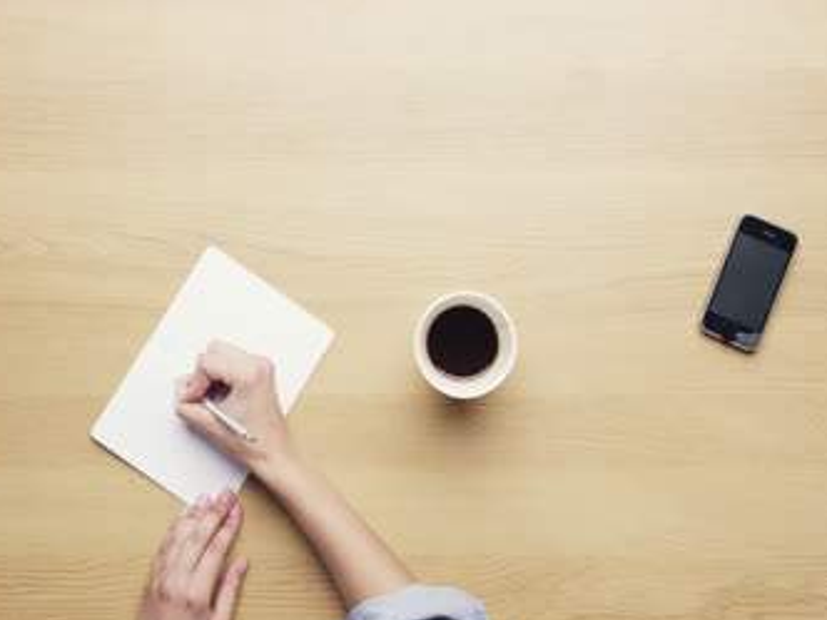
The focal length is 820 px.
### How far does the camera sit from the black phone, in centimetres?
72.1

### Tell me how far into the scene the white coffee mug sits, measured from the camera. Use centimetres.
66.6

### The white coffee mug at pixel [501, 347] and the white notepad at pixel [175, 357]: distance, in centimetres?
28.0

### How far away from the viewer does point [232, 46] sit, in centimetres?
72.5

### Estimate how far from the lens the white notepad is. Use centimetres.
71.2

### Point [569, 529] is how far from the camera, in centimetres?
70.8

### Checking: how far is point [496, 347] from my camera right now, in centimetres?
67.1

